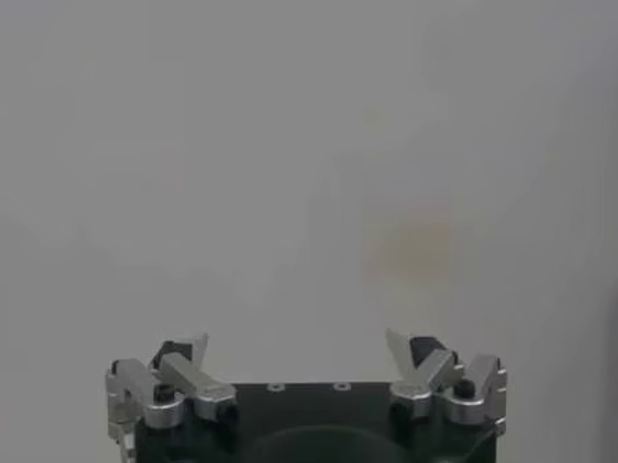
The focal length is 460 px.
From this vantage point, how far off is the spot at (291, 151)?

I'd estimate 18.3 inches.

Tell me the distance between the camera and the spot at (361, 159).

It's about 18.4 inches away.

What depth would a depth sensor at the camera report for the spot at (577, 423)?

19.0 inches from the camera.

Please tell me the depth of the spot at (385, 144) as seen from the camera.

18.5 inches, roughly.

what is distance between the spot at (563, 86) and the spot at (385, 144)

7.5 inches

